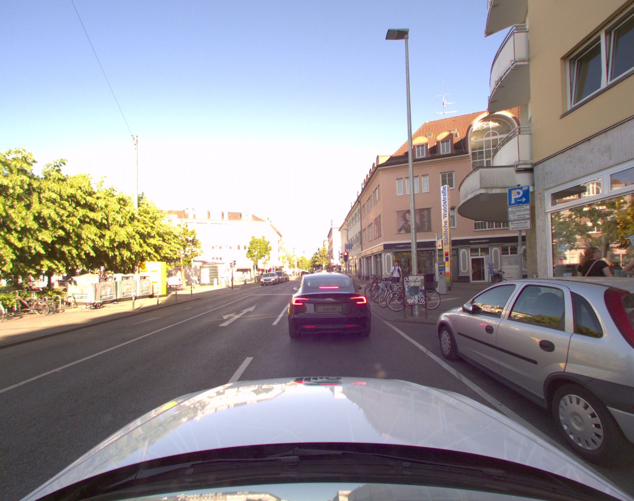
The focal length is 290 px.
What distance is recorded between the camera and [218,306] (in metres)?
13.5

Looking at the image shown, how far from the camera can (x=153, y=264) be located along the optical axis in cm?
1933

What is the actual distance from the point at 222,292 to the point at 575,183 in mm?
23952

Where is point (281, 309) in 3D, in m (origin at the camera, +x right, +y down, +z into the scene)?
(-1.41, 2.30, 10.97)

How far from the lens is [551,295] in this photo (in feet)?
9.33

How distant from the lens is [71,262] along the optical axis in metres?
14.1

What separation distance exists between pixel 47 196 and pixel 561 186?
62.8 feet

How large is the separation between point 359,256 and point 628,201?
31622 millimetres

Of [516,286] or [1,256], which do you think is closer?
[516,286]

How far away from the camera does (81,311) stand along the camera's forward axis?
12703mm

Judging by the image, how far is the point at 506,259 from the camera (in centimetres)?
2405

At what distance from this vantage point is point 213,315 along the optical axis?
10.4 m

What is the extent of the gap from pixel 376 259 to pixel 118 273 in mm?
24134

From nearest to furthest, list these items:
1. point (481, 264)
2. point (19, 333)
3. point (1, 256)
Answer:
point (19, 333), point (1, 256), point (481, 264)

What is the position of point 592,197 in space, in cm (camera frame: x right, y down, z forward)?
(655, -122, 697)

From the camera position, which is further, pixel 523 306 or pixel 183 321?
pixel 183 321

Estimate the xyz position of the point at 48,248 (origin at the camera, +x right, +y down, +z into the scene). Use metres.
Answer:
(-12.11, -0.08, 12.75)

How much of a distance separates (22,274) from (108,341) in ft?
29.4

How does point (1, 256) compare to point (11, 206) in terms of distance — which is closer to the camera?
point (1, 256)

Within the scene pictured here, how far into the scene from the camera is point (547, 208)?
27.3ft

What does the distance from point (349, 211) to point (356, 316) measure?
142ft

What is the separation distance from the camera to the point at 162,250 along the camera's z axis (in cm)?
2072

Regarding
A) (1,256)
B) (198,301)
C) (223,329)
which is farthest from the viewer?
(198,301)
